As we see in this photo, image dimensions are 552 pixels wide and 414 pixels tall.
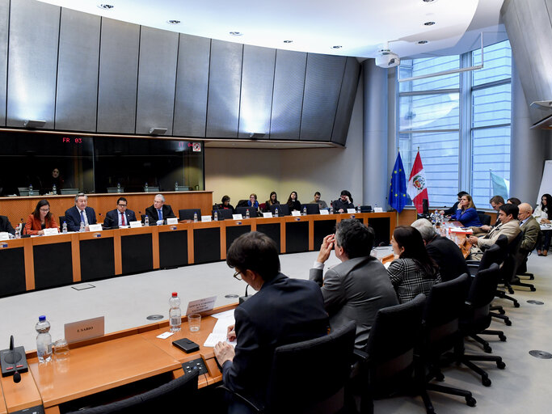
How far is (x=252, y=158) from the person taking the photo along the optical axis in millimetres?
12953

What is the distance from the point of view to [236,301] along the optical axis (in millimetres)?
5265

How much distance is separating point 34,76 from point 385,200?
9.14 m

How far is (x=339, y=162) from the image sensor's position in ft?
41.0

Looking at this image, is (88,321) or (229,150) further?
(229,150)

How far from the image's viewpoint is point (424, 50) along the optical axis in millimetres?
8395

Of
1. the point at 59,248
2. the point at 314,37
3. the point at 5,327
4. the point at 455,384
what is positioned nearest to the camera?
the point at 455,384

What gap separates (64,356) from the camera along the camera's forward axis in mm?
2025

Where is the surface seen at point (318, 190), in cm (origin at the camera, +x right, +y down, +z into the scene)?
(134, -52, 1290)

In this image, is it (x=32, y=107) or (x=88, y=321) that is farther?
(x=32, y=107)

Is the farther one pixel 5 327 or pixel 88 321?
pixel 5 327

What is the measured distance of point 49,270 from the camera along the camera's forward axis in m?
5.88

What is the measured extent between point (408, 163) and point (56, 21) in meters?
9.44

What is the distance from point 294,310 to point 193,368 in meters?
0.61

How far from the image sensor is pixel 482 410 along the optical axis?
284 centimetres

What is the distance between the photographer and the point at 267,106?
1044 centimetres

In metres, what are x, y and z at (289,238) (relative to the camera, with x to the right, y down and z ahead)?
(0.28, 0.65, 8.58)

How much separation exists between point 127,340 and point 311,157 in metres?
11.2

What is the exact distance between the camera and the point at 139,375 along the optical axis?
1.83 meters

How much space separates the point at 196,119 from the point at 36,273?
516cm

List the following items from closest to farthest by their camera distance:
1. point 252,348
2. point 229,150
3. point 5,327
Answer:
point 252,348, point 5,327, point 229,150

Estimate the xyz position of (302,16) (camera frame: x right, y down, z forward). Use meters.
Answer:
(0.40, -2.85, 6.14)

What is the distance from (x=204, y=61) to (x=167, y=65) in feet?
2.83
